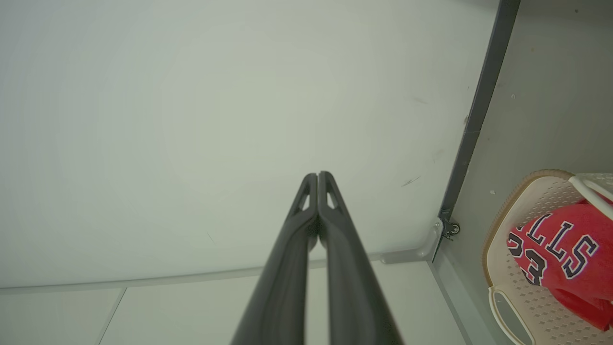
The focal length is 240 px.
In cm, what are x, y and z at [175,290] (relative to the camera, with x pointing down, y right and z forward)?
(43.5, -47.6, 83.7)

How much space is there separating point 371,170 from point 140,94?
1.948 feet

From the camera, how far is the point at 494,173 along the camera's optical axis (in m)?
0.598

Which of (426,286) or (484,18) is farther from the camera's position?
(426,286)

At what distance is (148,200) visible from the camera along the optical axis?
0.666 metres

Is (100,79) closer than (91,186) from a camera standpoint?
Yes

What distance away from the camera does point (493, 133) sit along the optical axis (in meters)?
0.584

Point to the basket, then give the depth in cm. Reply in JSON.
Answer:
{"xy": [523, 306], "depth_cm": 40.1}

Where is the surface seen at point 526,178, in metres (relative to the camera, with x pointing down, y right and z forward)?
(0.012, 0.321, 0.336)

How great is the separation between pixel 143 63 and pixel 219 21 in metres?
0.175

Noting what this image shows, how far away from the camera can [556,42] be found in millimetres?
404

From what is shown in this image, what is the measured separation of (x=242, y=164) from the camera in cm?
62.4

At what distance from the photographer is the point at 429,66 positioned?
1.710ft

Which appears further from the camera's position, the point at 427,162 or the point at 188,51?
the point at 427,162

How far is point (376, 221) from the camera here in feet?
2.643

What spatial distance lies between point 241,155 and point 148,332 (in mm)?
667

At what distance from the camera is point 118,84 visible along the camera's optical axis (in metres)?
0.477

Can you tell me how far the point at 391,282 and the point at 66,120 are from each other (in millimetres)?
1020
